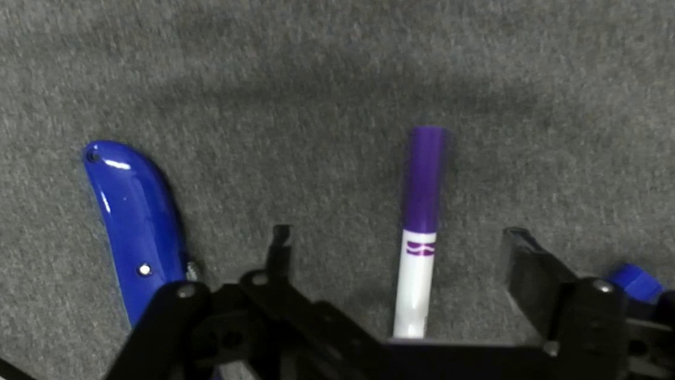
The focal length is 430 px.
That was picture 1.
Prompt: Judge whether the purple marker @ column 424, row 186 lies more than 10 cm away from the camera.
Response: Yep.

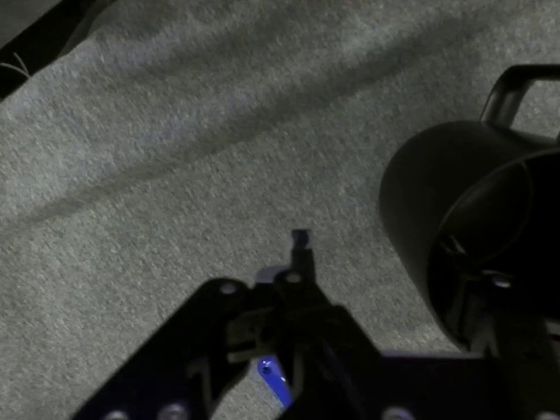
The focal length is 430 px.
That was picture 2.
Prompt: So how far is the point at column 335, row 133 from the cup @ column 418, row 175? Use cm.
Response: 6.9 cm.

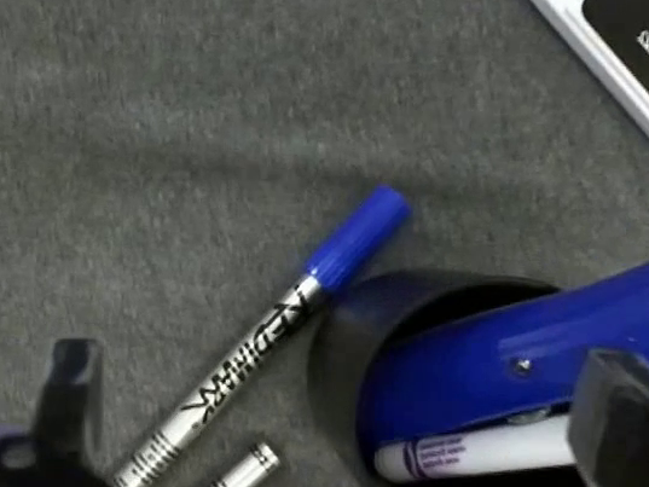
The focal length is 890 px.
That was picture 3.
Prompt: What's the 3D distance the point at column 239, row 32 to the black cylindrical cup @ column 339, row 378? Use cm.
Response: 14.6 cm.

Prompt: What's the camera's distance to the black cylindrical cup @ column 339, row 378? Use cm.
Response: 28.5 cm.

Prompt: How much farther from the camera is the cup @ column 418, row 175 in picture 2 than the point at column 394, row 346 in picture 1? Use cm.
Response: 9.3 cm.

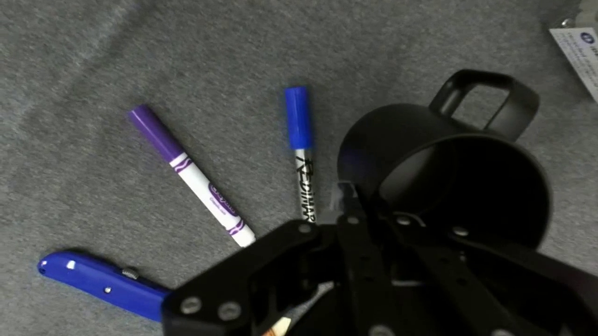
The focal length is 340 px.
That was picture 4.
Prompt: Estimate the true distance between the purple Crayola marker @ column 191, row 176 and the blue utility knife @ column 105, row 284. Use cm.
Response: 12.0 cm.

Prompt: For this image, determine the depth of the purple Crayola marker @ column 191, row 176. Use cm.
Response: 26.1 cm.

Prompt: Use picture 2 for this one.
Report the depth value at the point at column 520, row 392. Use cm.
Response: 7.2 cm.

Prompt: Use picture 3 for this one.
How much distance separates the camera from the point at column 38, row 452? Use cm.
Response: 11.0 cm.

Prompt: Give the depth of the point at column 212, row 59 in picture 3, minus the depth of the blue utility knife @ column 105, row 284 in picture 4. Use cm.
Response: 6.6 cm.

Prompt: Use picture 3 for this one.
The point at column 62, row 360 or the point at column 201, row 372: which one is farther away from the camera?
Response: The point at column 201, row 372.

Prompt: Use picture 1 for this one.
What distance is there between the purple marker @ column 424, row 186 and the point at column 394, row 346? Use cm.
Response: 10.8 cm.

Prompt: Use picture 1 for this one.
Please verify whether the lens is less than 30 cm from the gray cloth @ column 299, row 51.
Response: Yep.

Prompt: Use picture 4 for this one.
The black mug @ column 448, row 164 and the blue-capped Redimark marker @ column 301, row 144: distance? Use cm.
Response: 10.2 cm.

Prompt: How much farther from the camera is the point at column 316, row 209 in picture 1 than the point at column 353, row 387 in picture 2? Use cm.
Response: 12.2 cm.

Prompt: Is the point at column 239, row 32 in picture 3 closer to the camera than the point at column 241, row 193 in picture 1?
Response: Nope.

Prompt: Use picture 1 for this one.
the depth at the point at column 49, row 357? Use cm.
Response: 20.8 cm.

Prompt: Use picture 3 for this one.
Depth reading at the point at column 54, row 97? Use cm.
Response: 33.5 cm.

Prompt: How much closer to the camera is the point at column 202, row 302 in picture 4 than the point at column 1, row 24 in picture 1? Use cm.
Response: 9.3 cm.

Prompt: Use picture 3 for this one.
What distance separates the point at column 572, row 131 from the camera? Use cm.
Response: 36.9 cm.

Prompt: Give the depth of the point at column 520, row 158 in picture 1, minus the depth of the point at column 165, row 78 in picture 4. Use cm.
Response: -5.5 cm.

